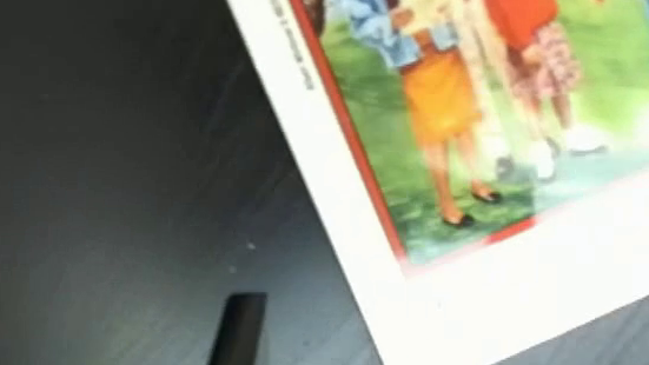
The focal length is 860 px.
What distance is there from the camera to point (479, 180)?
224mm

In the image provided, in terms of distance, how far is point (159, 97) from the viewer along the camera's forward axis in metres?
0.215

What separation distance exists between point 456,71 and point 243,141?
0.057 meters

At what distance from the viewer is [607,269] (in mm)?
232

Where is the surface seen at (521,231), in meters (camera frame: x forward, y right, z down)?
(0.228, 0.052, 0.013)

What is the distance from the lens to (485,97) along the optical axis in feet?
0.726

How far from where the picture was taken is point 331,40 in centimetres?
21.5

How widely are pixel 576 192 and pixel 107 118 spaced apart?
0.122 m

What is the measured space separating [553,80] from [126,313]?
0.409ft

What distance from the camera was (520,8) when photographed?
21.9cm

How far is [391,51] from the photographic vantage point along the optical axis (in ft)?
0.712

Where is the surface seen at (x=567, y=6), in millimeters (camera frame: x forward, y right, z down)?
(220, 61, -44)

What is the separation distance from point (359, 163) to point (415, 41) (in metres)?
0.033

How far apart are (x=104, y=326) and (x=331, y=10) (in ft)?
0.325

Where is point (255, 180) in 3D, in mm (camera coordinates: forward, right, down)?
(220, -18, 0)

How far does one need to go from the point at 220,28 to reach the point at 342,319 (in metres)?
0.081

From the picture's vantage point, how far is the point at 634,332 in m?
0.237

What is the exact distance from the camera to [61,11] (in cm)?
21.0
